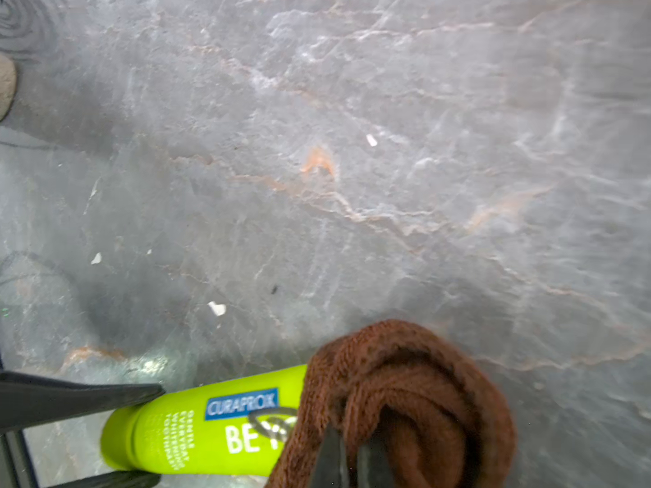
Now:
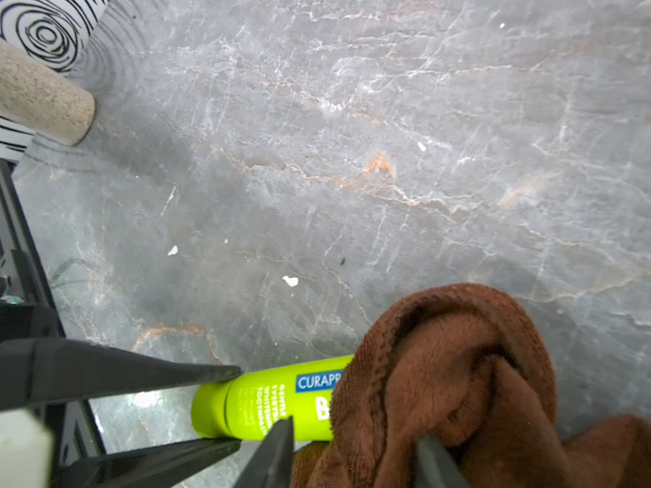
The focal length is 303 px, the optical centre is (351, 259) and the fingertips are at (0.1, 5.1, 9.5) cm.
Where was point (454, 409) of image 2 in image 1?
out of view
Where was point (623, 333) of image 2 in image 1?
[622, 427]
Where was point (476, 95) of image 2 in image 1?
[444, 68]
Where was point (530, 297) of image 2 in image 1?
[500, 361]
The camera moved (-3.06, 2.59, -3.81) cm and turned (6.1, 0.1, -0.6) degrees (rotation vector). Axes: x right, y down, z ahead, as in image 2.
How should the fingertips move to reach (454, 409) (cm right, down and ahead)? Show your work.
Same point in image 1: out of view, so can't triangulate
Estimated depth ≈ 9.2 cm
Right of the camera ≈ 3.1 cm
Down from the camera ≈ 4.2 cm
From the fingertips = (right, down, depth) − fingertips = (3.1, 4.2, 9.2) − (0.1, 5.1, 9.5) = (3.0, -0.9, -0.3) cm
Between the fingers? maybe
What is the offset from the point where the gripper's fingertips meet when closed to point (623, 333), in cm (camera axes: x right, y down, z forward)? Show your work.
Same point in image 1: (622, 427)
Lens distortion: small
Without the rotation = (622, 427) rotated by (-6.1, -0.1, 0.6) degrees = (638, 475)
Shift in y = 475 − 333 = 142 px
Pixels from centre = 475 − 259 = 216 px
Depth = (focal length × move down − pixels from centre × move ahead) / shift = (303 × 2.59 − 216 × (-3.81)) / 142 = (784.77 − (-822.96)) / 142 = 1607.73 / 142 = 11.3 cm
Right of the camera ≈ 10.2 cm
Down from the camera ≈ 2.6 cm
From the fingertips = (right, down, depth) − fingertips = (10.2, 2.6, 11.3) − (0.1, 5.1, 9.5) = (10.1, -2.5, 1.8) cm
Between the fingers? no
